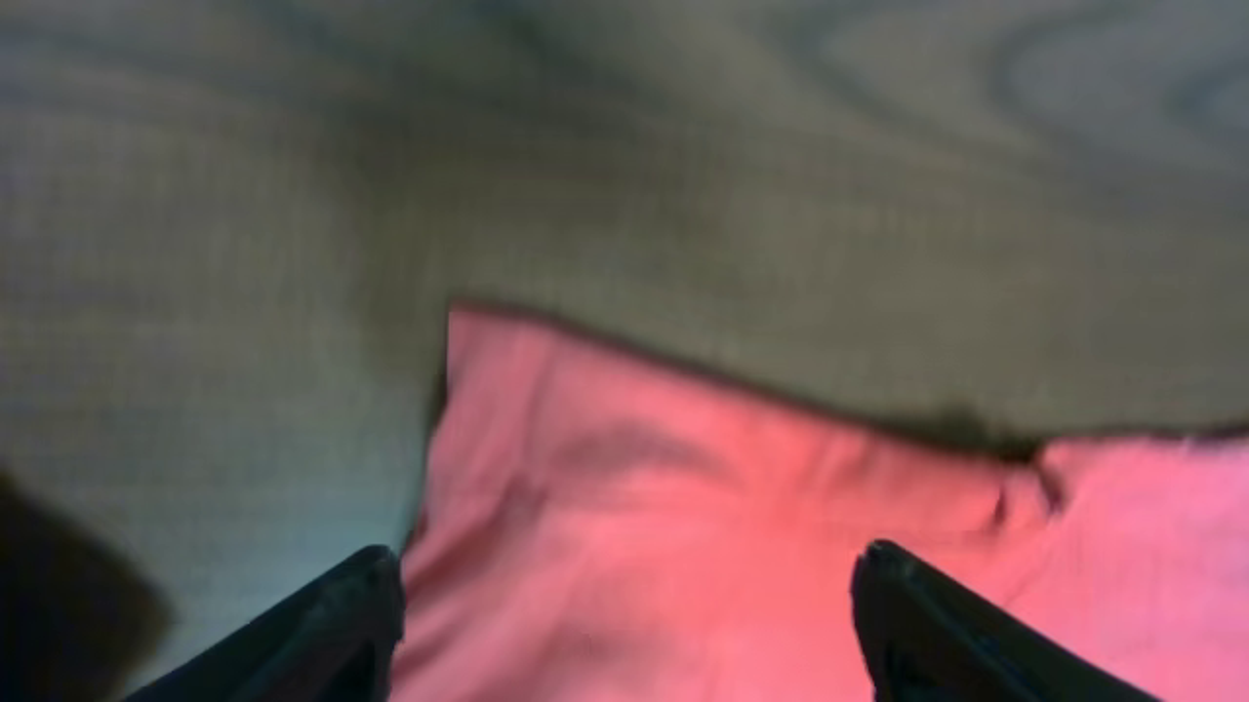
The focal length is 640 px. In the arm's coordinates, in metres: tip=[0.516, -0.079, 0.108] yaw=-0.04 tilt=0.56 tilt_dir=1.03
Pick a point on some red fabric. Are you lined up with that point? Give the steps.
Red fabric: pixel (656, 507)
Where the gripper would land: (524, 466)
Error right in the image: about 0.045 m
Error up in the image: about -0.016 m
Image right, in the arm's axes = (cos(yaw), sin(yaw)) = (cos(-0.04), sin(-0.04)) = (0.999, -0.040)
Image up, in the arm's axes = (-sin(yaw), cos(yaw)) = (0.040, 0.999)
Move = error right * image right + error up * image up = 0.045 * (0.999, -0.040) + (-0.016) * (0.040, 0.999) = (0.044, -0.018) m
Target = tip + move = (0.516, -0.079) + (0.044, -0.018) = (0.560, -0.097) m
Distance to move = sqrt(0.044^2 + (-0.018)^2) = 0.048 m
Lined up (within 0.02 m)? 0.048 >= 0.02, so no
